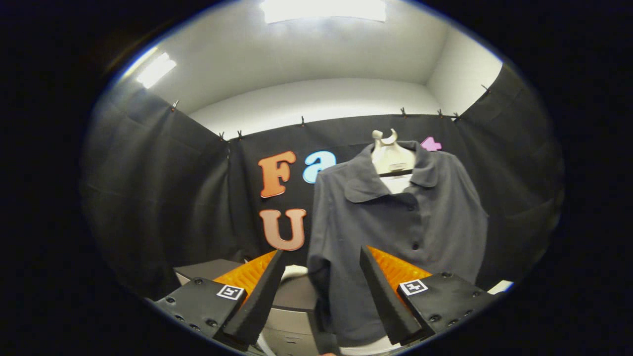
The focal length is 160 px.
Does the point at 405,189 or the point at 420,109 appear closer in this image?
the point at 405,189

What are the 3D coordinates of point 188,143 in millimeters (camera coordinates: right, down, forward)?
(-891, -315, 782)

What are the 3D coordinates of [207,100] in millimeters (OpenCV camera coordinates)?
(-1804, -1532, 1753)

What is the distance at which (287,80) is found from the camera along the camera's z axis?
168.4cm

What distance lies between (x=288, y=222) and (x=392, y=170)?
837 millimetres

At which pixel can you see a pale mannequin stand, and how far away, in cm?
(390,151), 39.5 cm

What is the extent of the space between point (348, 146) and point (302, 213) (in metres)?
0.613

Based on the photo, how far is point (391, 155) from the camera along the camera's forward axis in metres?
0.389

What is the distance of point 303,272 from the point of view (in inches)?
19.95

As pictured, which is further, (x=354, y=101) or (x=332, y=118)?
(x=354, y=101)

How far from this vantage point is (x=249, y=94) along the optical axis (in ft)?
5.670

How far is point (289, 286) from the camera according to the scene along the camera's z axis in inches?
16.29

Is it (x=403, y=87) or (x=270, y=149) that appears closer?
(x=270, y=149)

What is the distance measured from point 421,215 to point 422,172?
4.62 inches

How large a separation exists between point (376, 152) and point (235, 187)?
1116 mm

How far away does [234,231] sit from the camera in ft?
3.598

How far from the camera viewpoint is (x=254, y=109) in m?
1.612

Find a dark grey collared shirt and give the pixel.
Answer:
[395, 232]

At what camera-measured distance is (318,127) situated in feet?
3.907
